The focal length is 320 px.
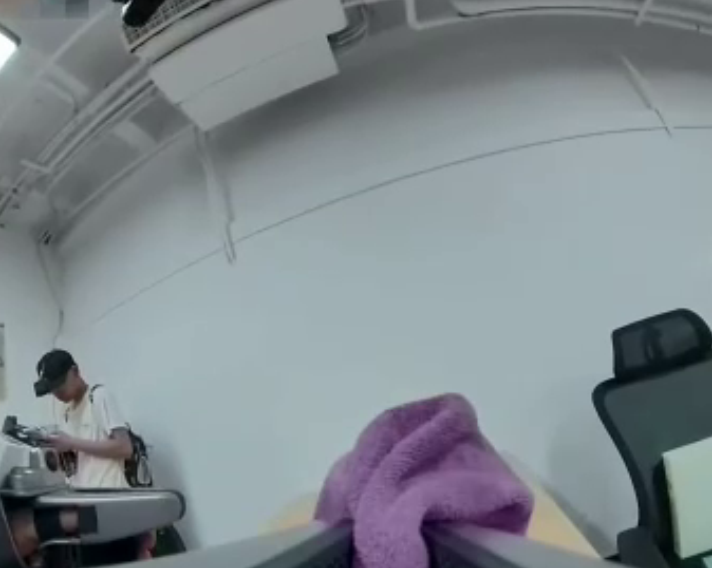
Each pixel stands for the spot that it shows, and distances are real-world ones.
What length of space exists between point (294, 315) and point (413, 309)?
589mm

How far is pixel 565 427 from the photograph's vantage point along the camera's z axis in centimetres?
109.5

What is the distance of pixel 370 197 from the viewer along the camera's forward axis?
1659 millimetres

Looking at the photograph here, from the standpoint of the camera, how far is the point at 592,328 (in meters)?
1.20

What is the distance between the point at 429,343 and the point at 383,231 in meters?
0.59

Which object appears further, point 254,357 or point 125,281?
point 125,281

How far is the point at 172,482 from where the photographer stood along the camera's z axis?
150.6cm

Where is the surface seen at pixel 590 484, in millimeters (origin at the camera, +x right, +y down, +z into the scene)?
(1028, 822, 972)

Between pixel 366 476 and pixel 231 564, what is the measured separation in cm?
5.4

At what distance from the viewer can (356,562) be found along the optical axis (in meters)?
0.08

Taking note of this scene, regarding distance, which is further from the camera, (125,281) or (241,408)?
(125,281)

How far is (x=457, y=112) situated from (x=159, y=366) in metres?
2.24

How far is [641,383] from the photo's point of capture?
746 millimetres

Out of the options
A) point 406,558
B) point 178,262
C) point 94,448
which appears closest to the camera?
point 406,558

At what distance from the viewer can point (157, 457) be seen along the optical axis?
1580 millimetres

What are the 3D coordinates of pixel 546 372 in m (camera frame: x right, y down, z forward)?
(0.829, 0.355, 1.197)

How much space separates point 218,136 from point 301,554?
2536 mm

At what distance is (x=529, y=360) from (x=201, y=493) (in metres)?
1.86

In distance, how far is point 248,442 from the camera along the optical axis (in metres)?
1.46

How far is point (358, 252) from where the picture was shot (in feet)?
5.22

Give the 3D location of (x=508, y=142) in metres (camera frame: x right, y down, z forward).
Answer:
(0.767, -0.772, 1.561)

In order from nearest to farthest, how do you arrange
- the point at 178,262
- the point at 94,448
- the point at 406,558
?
1. the point at 406,558
2. the point at 94,448
3. the point at 178,262

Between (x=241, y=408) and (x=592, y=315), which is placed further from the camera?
(x=241, y=408)
